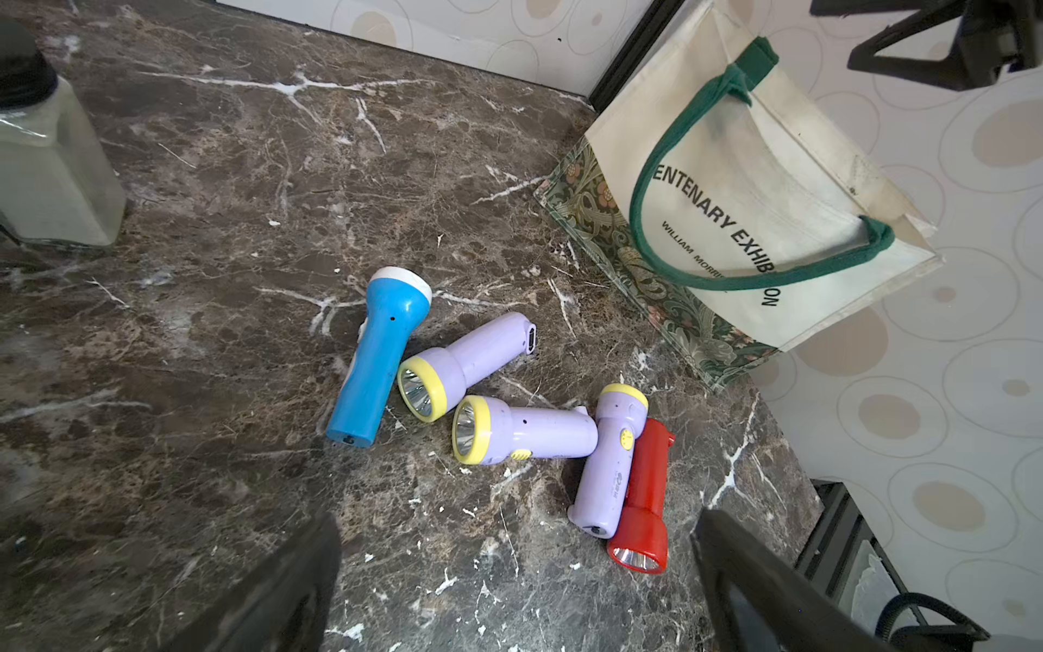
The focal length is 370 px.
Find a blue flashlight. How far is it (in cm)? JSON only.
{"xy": [396, 293], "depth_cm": 26.1}
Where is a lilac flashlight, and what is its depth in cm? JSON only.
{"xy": [621, 415], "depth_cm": 32.6}
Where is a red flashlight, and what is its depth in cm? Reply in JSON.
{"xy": [639, 541], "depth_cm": 28.0}
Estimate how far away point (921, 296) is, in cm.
44.2
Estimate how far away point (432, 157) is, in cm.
40.2
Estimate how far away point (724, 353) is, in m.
0.447
